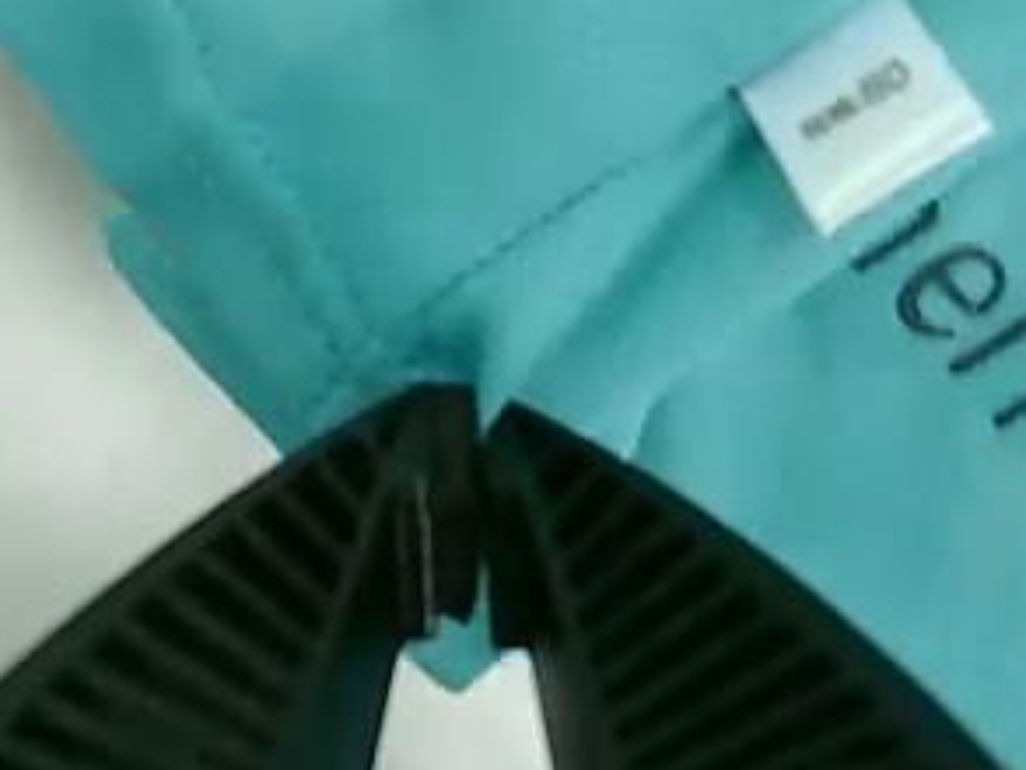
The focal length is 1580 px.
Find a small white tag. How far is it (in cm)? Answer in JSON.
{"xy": [856, 110], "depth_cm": 15.3}
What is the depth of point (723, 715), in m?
0.09
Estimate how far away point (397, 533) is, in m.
0.12
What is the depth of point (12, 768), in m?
0.09
